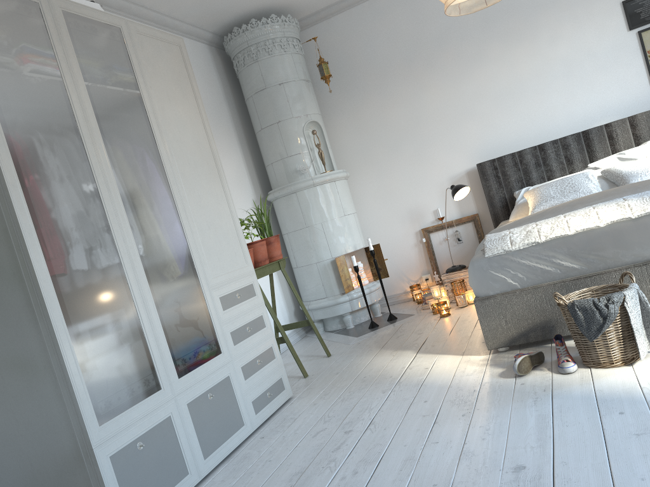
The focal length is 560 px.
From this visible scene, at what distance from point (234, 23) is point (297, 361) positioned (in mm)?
3019

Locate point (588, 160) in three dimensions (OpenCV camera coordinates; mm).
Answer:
(2099, -748, 4489)

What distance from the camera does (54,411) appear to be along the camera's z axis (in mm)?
2034

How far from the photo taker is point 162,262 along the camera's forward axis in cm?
343

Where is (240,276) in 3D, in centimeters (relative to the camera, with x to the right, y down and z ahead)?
(-47, 12, 313)

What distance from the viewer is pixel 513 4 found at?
4653 mm

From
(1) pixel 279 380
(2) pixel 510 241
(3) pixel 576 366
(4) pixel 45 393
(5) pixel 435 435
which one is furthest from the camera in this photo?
(1) pixel 279 380

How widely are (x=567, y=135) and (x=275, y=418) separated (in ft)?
11.0

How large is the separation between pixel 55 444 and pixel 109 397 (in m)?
1.03

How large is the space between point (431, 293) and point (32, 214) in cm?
308

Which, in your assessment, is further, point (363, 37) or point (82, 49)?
point (363, 37)

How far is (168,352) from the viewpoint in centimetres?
246

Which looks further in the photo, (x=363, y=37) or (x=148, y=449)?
(x=363, y=37)

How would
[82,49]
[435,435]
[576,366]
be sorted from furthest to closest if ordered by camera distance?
[82,49] > [576,366] > [435,435]

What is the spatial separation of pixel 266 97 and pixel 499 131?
2028 mm

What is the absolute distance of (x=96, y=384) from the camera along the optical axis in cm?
305

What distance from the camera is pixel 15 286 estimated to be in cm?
201

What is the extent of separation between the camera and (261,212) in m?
4.09

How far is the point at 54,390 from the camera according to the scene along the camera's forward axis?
2.02m

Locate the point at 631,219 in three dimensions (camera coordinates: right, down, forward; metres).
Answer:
(1.46, -0.16, 2.67)

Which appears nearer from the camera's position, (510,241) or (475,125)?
(510,241)

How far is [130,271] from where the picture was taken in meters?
2.37

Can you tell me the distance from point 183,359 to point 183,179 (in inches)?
43.6
